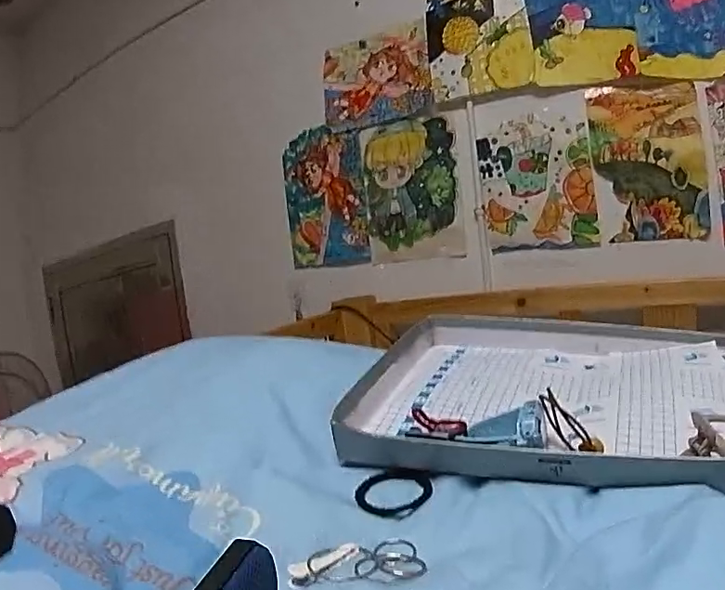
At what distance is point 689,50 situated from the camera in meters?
1.048

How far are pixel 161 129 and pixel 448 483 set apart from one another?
1749mm

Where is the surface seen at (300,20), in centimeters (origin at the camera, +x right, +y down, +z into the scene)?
(-21.9, -78.5, 151.6)

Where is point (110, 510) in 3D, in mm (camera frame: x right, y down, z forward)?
(-206, 154, 395)

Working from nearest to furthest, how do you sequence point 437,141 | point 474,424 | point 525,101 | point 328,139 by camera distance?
point 474,424, point 525,101, point 437,141, point 328,139

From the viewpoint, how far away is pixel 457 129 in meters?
1.331

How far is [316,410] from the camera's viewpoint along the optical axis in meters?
0.522

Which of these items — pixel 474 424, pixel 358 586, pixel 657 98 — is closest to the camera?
pixel 358 586

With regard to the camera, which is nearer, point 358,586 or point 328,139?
point 358,586

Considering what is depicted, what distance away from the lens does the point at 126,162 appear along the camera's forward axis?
191.9cm

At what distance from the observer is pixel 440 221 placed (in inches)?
54.22

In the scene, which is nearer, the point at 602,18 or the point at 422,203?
the point at 602,18

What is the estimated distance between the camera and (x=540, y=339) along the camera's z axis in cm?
60.0

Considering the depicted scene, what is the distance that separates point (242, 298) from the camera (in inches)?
67.31

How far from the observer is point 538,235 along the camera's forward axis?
1.268m

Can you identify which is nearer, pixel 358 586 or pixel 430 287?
pixel 358 586

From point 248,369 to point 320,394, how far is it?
90 millimetres

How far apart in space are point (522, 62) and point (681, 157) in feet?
1.410

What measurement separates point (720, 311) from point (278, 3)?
1461 mm

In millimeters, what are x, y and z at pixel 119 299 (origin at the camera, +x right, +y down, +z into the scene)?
(-922, -13, 2018)

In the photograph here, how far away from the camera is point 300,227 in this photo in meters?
1.575

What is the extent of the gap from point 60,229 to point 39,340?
54.8 centimetres

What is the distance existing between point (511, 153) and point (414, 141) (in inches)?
9.79
